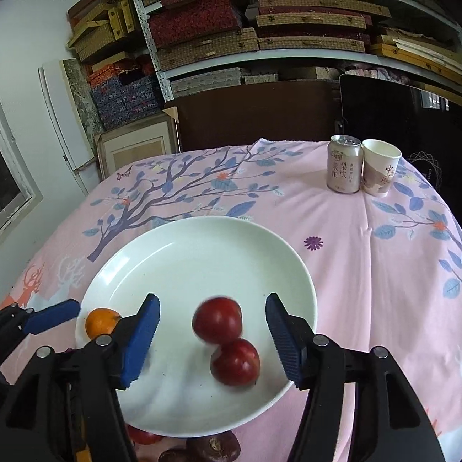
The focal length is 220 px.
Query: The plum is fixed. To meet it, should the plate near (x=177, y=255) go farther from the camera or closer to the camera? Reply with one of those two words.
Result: Closer
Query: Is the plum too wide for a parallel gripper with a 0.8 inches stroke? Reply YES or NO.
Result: YES
